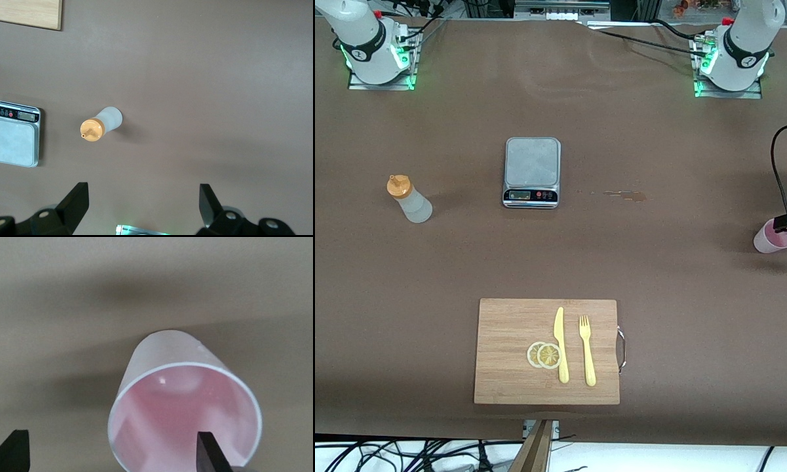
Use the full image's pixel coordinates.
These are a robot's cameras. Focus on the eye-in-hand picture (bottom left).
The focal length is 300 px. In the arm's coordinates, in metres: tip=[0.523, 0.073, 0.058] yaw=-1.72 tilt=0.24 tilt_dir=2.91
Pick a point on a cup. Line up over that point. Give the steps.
Cup: at (184, 407)
Spot straight below the gripper: (114, 439)
Gap right in the picture: about 0.046 m
Gap up in the picture: about -0.011 m (measured in the arm's xy plane; from this camera angle, the point appears above the landing spot)
Picture right, in the arm's axes = (cos(yaw), sin(yaw)) = (cos(-1.72), sin(-1.72)) = (-0.149, -0.989)
Picture up, in the arm's axes = (-sin(yaw), cos(yaw)) = (0.989, -0.149)
Move = gap right * picture right + gap up * picture up = 0.046 * (-0.149, -0.989) + (-0.011) * (0.989, -0.149) = (-0.018, -0.044) m
Goal = tip + move = (0.523, 0.073) + (-0.018, -0.044) = (0.505, 0.029) m
Distance to move = sqrt((-0.018)^2 + (-0.044)^2) = 0.048 m
Lined up to begin with (within 0.02 m)? 0.048 >= 0.02, so no
